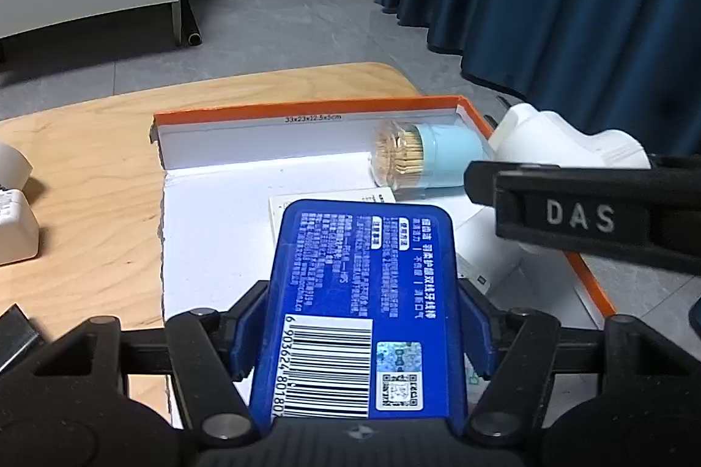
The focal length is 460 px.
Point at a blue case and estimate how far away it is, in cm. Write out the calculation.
Pixel: (360, 324)
Edge pixels: (266, 315), (458, 314)
Span in the image = √((458 − 266)² + (315 − 314)²) = 192 px
True span ≈ 5.1 cm
Distance = focal length × true span ÷ span in the image = 460 × 5.1 ÷ 192 = 12.2 cm
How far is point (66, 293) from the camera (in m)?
0.215
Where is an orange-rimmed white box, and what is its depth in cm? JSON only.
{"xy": [228, 161], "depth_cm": 29.8}
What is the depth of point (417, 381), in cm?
10.4
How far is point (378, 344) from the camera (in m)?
0.111
